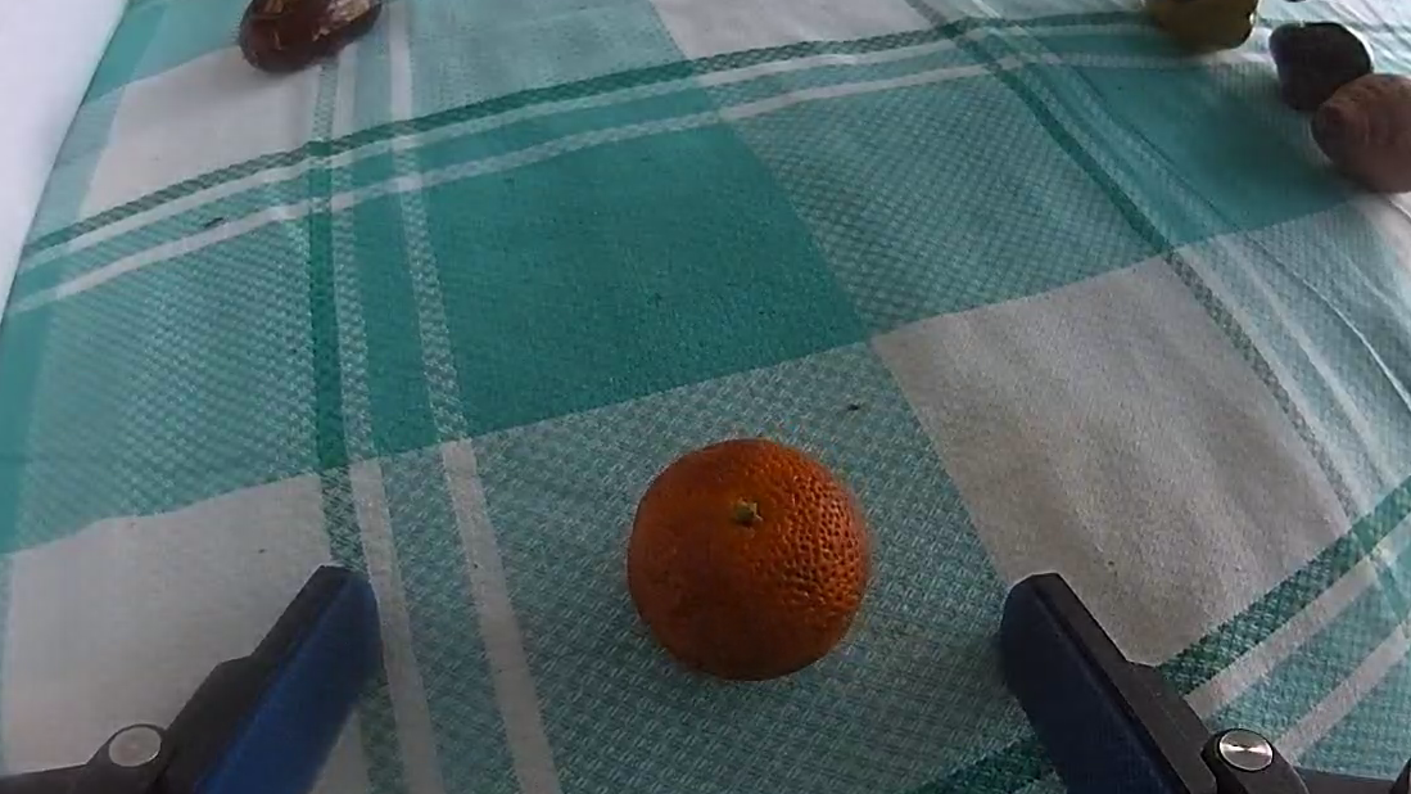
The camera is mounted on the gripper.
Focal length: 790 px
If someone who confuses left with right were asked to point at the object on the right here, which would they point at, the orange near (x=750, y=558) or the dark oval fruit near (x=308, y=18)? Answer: the dark oval fruit
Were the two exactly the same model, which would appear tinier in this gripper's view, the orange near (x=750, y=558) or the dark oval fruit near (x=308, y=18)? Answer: the dark oval fruit
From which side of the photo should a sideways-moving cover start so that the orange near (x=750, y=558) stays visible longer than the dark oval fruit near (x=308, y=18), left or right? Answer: left
